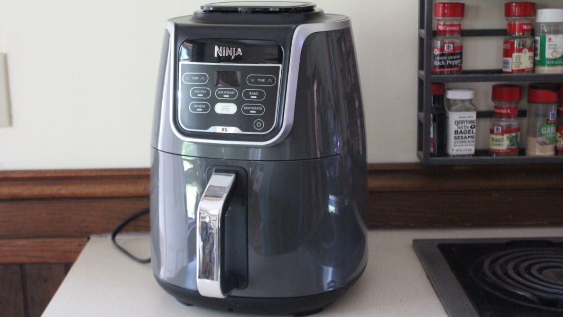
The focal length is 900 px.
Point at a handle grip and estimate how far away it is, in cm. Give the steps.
Pixel: (213, 237)
Edges: (211, 296), (216, 172)
Span in pixels = sqrt((216 - 211)**2 + (296 - 172)**2) = 124 px
True span ~ 14.2 cm
Distance from the camera = focal length * true span / span in pixels = 900 * 14.2 / 124 = 103.1 cm
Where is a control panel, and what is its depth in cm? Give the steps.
Pixel: (228, 97)
Edges: (178, 96), (279, 97)
Span in pixels = sqrt((279 - 178)**2 + (97 - 96)**2) = 101 px
True span ~ 11.9 cm
Distance from the camera = focal length * true span / span in pixels = 900 * 11.9 / 101 = 106.0 cm
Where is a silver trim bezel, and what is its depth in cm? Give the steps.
Pixel: (290, 85)
Edges: (173, 132), (349, 27)
Span in pixels = sqrt((349 - 173)**2 + (132 - 27)**2) = 205 px
True span ~ 23.9 cm
Distance from the camera = focal length * true span / span in pixels = 900 * 23.9 / 205 = 104.9 cm
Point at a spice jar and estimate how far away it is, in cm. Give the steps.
Pixel: (541, 118)
Edges: (539, 155), (544, 83)
Span in pixels = sqrt((544 - 539)**2 + (155 - 83)**2) = 72 px
True span ~ 10.6 cm
Distance from the camera = focal length * true span / span in pixels = 900 * 10.6 / 72 = 132.5 cm
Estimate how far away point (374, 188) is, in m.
1.388
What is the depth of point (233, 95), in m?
1.071
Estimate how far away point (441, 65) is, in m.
1.302
